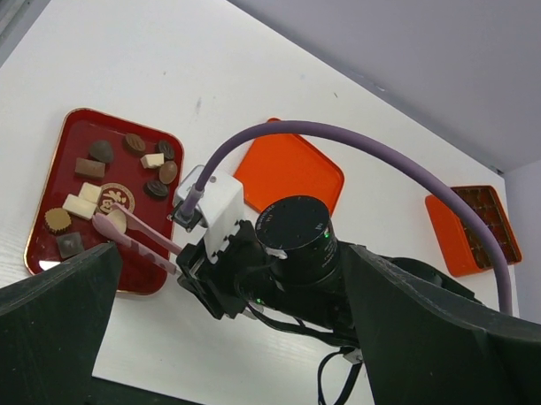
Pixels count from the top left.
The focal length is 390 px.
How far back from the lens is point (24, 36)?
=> 52.1 cm
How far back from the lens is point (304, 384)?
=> 56.0 cm
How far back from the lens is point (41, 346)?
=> 8.8 cm
